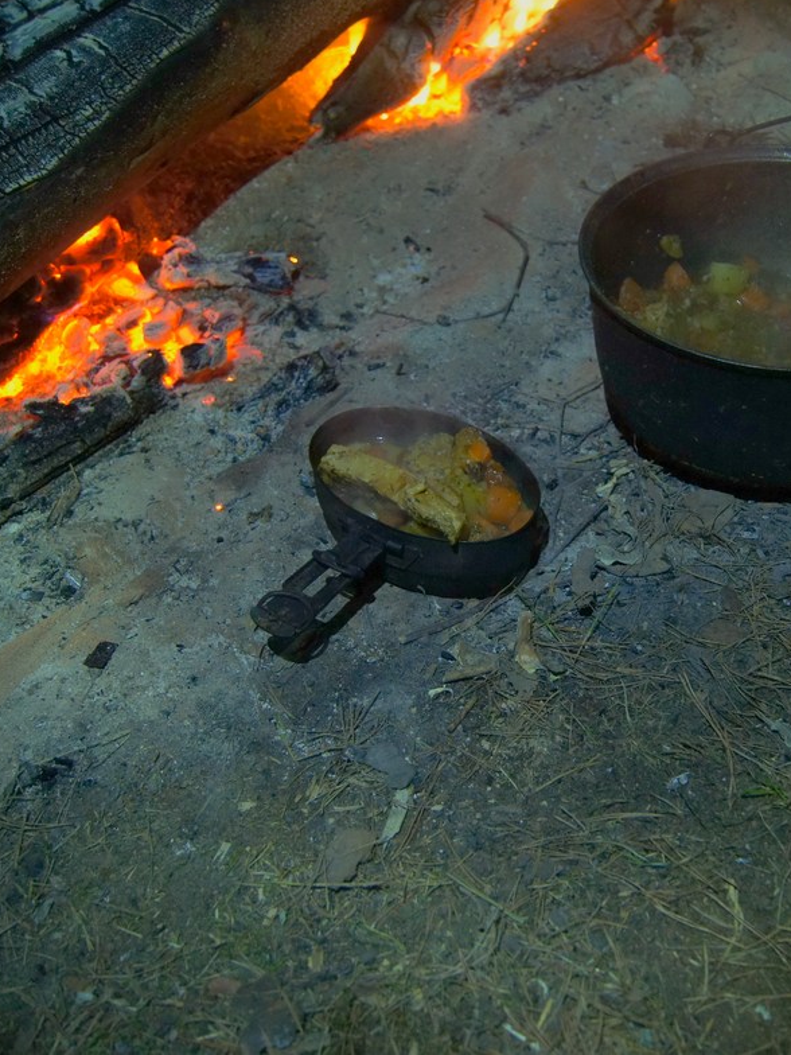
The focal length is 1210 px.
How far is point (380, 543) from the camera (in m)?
0.79
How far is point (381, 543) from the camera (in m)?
0.79
